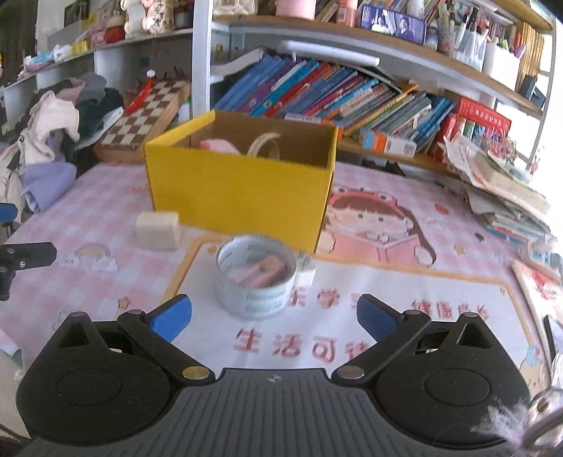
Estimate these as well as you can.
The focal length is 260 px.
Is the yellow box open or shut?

Open at the top

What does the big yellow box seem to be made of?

It seems to be made of cardboard.

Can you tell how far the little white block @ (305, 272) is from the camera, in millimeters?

278

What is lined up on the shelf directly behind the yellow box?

It is a row of books with colourful spines.

